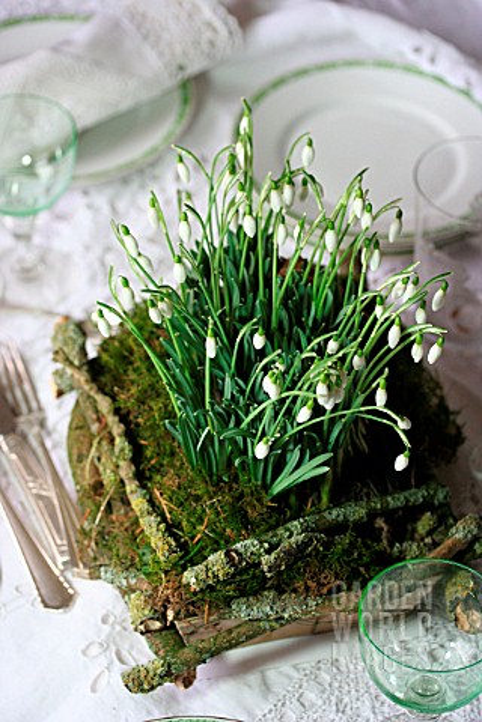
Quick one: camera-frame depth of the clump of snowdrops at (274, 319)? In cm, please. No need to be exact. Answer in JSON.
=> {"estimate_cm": 75}
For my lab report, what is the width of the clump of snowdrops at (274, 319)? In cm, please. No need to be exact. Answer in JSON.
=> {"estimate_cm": 19}
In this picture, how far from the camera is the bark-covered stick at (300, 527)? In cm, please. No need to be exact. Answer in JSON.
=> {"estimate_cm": 74}
